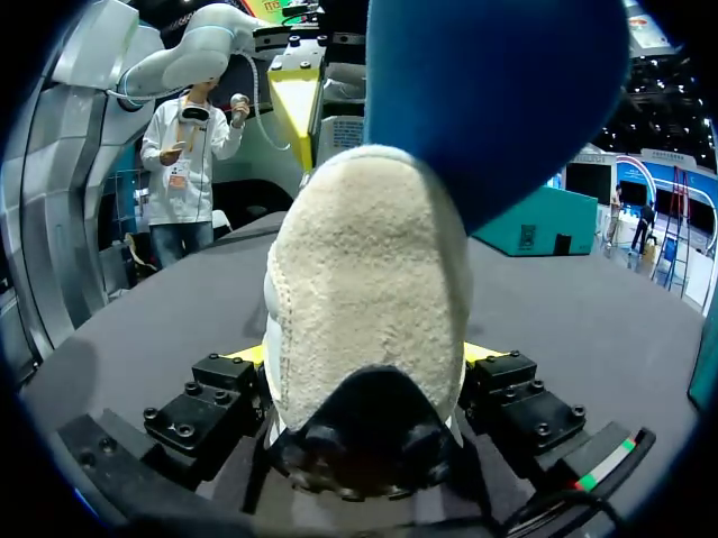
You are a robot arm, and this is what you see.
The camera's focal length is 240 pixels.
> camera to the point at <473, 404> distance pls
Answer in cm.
Around 7.1 cm
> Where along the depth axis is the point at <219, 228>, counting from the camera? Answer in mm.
Around 1536 mm
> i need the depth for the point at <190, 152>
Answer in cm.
Around 78.8 cm
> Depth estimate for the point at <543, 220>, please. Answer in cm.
Around 34.8 cm
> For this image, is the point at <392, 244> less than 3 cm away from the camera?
No
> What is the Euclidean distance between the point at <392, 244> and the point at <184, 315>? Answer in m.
Around 0.240 m
